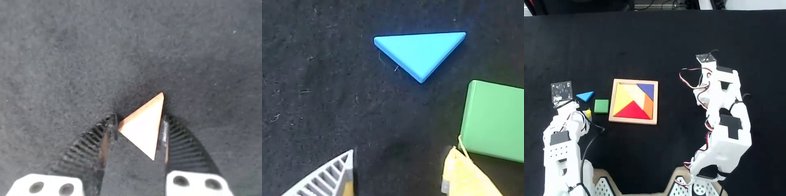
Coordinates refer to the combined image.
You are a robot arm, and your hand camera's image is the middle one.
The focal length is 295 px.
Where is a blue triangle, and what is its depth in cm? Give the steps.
Location: (421, 53)
Edge pixels: (419, 34), (422, 82)
Size in the image = sqrt((422 - 419)^2 + (82 - 34)^2) = 48 px
Physical size: about 2.6 cm
Distance = focal length * physical size / size in the image = 295 * 2.6 / 48 = 16.0 cm
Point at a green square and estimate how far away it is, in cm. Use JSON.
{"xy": [502, 121], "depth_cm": 14.2}
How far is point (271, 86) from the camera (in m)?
0.164
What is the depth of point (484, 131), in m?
0.142
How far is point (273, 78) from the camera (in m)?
0.164
